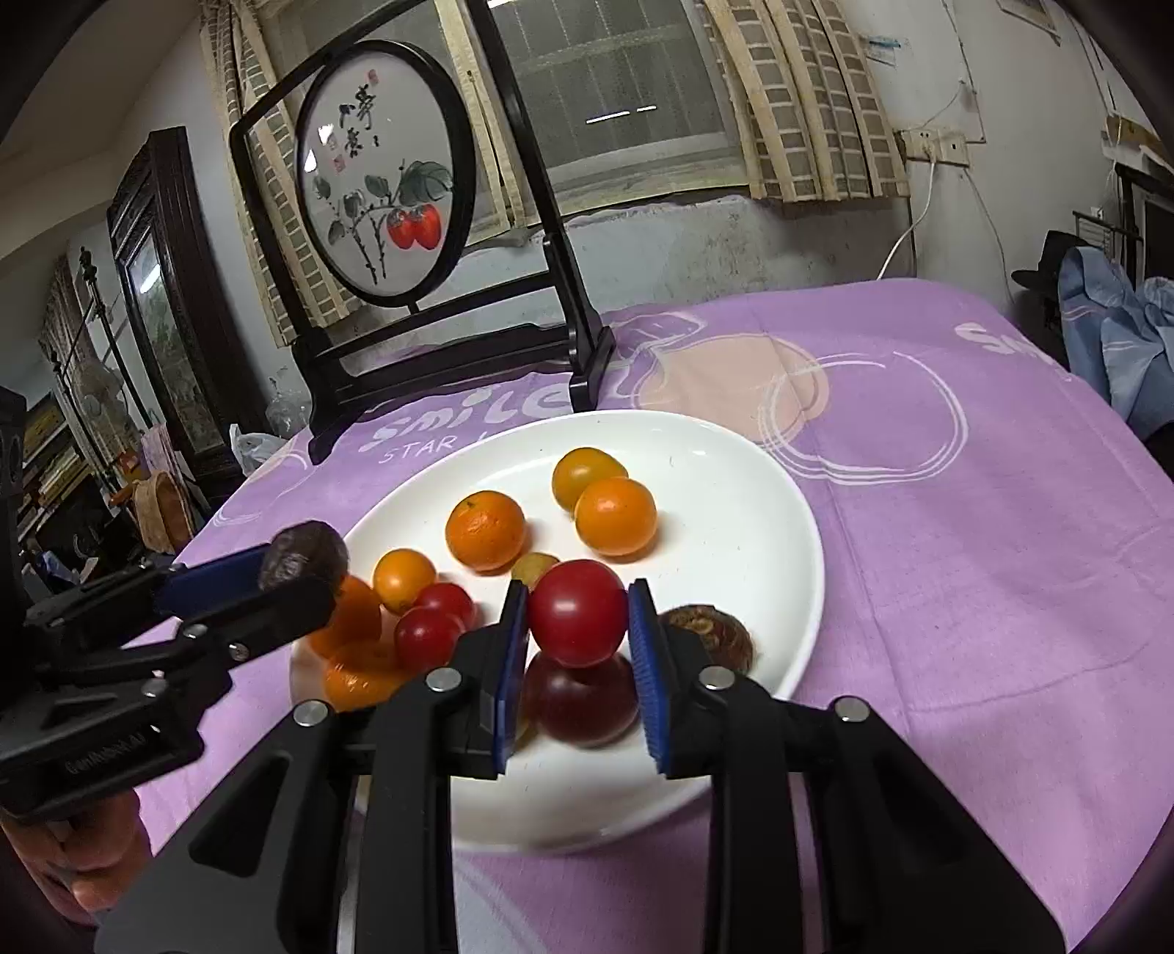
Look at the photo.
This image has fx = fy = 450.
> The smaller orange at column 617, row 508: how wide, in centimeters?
3.8
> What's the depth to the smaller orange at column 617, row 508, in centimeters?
20.3
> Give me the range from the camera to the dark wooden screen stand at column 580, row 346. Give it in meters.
0.378
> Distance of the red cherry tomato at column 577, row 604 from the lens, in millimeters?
114
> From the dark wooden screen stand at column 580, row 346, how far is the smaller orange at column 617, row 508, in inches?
8.5
